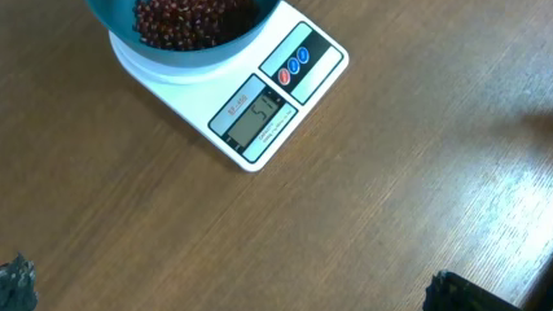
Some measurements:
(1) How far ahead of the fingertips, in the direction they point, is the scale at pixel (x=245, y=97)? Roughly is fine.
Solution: 30 centimetres.
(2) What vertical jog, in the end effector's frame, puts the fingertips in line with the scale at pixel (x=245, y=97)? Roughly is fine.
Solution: 6 centimetres down.
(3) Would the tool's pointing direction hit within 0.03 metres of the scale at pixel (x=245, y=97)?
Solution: No.
